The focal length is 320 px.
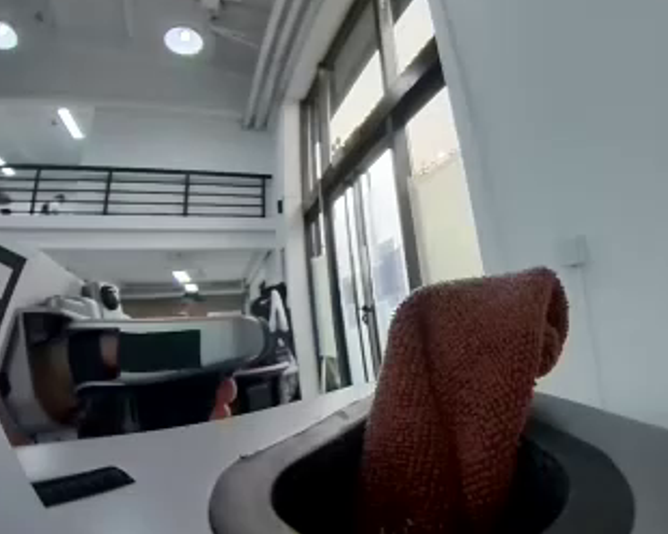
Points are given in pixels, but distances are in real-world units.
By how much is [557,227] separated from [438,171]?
3.816ft

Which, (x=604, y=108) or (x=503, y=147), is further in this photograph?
(x=503, y=147)

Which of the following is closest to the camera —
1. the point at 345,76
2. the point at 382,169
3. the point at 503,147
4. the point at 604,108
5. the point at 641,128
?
the point at 641,128

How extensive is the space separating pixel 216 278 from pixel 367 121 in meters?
3.690

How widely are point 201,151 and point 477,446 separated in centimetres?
585.6

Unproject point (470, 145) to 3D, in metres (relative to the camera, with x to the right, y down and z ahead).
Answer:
(0.512, -0.467, 1.108)

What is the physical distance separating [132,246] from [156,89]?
8.602 feet

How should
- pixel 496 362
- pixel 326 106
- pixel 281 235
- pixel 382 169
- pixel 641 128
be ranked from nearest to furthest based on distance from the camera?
pixel 496 362 < pixel 641 128 < pixel 382 169 < pixel 326 106 < pixel 281 235

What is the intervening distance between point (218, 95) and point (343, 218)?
12.366 ft

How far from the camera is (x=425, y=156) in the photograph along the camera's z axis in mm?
1984

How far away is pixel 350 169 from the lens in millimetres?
2986

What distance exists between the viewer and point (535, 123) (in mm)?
825

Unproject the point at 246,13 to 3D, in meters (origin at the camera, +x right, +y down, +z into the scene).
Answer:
(-1.400, -3.388, 3.795)

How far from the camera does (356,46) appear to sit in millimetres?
3098

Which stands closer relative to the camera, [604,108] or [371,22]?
[604,108]

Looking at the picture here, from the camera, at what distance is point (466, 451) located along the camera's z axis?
69 millimetres

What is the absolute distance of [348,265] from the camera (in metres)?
3.092

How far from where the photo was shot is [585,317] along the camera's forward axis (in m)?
0.731

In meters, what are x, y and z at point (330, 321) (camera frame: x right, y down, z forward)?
(-0.044, 0.607, 3.662)

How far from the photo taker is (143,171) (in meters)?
4.832

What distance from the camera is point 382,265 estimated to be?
2494 mm

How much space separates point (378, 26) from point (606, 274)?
2.745 metres
